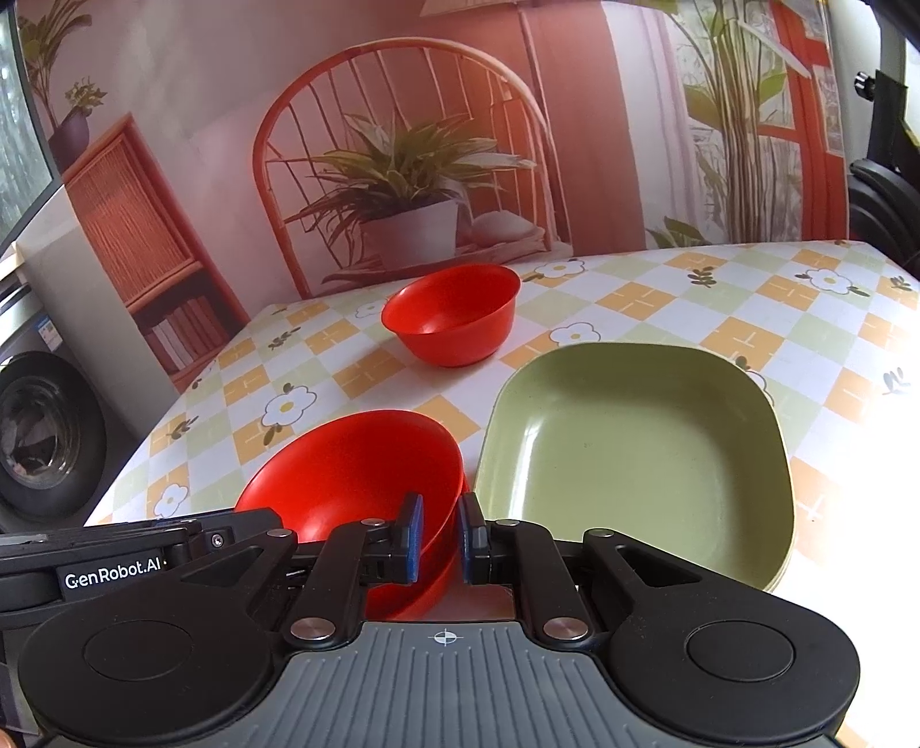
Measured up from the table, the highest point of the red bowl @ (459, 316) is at forty-nine millimetres.
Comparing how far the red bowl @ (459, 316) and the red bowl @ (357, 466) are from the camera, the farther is the red bowl @ (459, 316).
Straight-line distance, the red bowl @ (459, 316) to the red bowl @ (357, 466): two hundred twenty-four millimetres.
